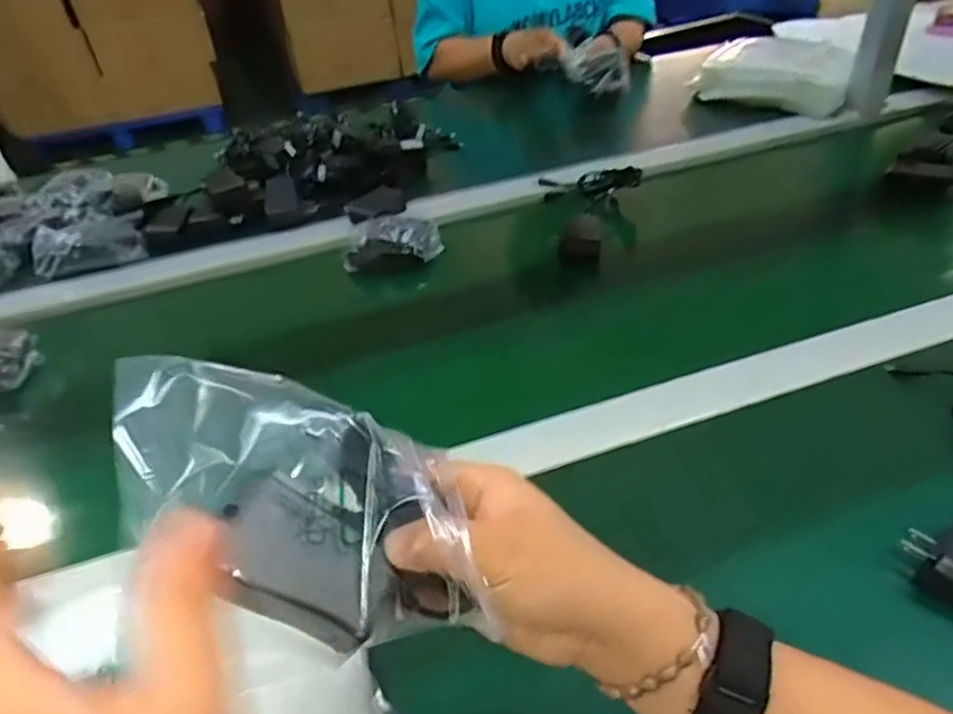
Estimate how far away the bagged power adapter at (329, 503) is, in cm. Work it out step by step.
Edge pixels: (112, 422), (487, 595)
Real size ≈ 16.1 cm
Size in the image = √((487 - 112)² + (595 - 422)²) = 413 px
Focal length ≈ 680 px
Distance from the camera = focal length × real size / size in the image = 680 × 16.1 / 413 = 26.5 cm
